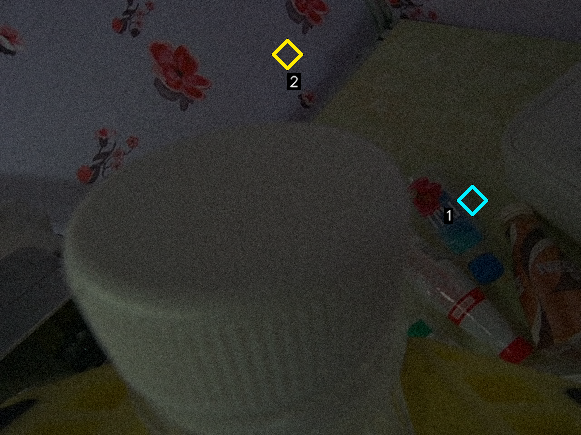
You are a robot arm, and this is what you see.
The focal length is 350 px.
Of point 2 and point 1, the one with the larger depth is point 2.
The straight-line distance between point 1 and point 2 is 443mm.
